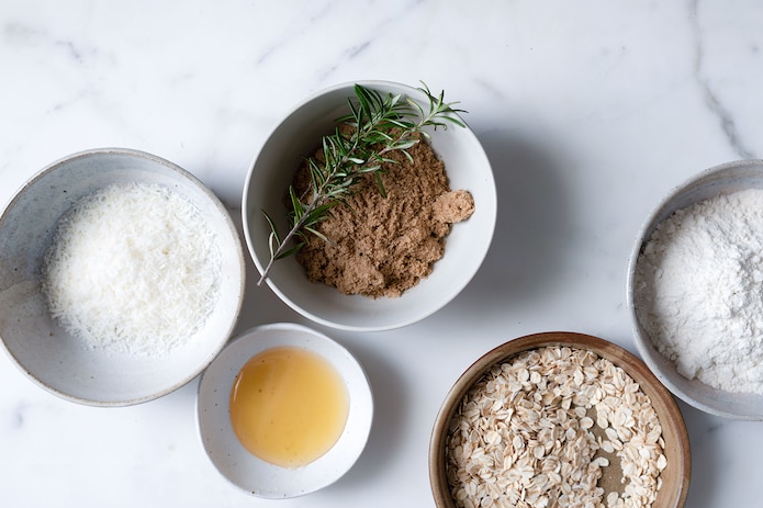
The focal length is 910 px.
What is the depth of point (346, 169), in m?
0.53
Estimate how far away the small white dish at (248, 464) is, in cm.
57.8
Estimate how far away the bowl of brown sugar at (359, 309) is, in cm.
54.8
